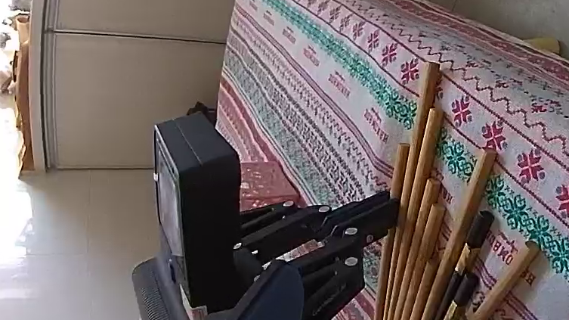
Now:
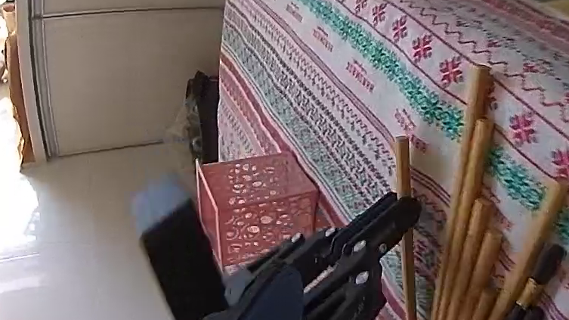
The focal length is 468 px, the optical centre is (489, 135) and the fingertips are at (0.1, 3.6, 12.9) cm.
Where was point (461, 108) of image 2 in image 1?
[415, 100]
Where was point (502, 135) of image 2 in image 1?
[446, 119]
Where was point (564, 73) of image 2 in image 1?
[500, 69]
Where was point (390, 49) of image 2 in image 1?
[364, 58]
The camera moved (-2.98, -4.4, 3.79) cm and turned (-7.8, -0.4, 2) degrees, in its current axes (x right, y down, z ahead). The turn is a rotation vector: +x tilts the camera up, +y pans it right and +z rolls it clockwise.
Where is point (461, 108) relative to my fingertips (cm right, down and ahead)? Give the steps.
Match in image 1: (415, 100)
Lens distortion: small
Corrected for the turn = (415, 100) rotated by (7.8, 0.4, -2) degrees = (415, 38)
Disparity in y = 38 - 108 = -70 px
Pixels from centre = 38 - 135 = -97 px
Depth = (focal length × move down - pixels from centre × move ahead) / disparity = (468 × (-4.4) - (-97) × 3.79) / (-70) = (-2059.2 - (-367.63)) / (-70) = -1691.57 / (-70) = 24.2 cm
Right of the camera = (x - centre x) × depth / focal length = (461 - 489) × 24.2 / 468 = -1.4 cm
Down from the camera = (y - centre y) × depth / focal length = (108 - 135) × 24.2 / 468 = -1.4 cm
Offset = (right, down, depth) - fingertips = (-1.4, -1.4, 24.2) - (0.1, 3.6, 12.9) = (-1.5, -5.0, 11.3) cm
Between the fingers? no
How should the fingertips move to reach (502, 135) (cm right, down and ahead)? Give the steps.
Match in image 1: (446, 119)
Lens distortion: small
Corrected for the turn = (446, 119) rotated by (7.8, 0.4, -2) degrees = (447, 56)
Disparity in y = 56 - 135 = -79 px
Pixels from centre = 56 - 135 = -79 px
Depth = (focal length × move down - pixels from centre × move ahead) / disparity = (468 × (-4.4) - (-79) × 3.79) / (-79) = (-2059.2 - (-299.41)) / (-79) = -1759.79 / (-79) = 22.3 cm
Right of the camera = (x - centre x) × depth / focal length = (502 - 489) × 22.3 / 468 = 0.6 cm
Down from the camera = (y - centre y) × depth / focal length = (135 - 135) × 22.3 / 468 = 0.0 cm
Offset = (right, down, depth) - fingertips = (0.6, 0.0, 22.3) - (0.1, 3.6, 12.9) = (0.5, -3.6, 9.4) cm
Between the fingers? no
